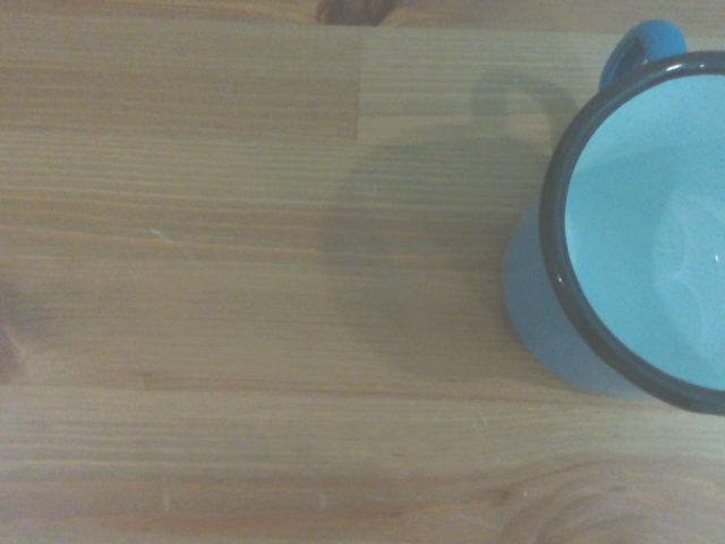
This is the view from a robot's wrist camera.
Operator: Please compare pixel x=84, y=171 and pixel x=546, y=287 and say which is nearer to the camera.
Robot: pixel x=546, y=287
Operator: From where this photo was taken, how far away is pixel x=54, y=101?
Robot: 0.257 meters
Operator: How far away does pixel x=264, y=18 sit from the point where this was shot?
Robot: 0.262 meters
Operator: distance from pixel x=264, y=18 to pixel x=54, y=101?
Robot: 0.084 meters
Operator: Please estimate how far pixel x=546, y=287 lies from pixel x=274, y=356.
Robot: 0.103 meters
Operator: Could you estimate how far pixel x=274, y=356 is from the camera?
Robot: 0.241 meters
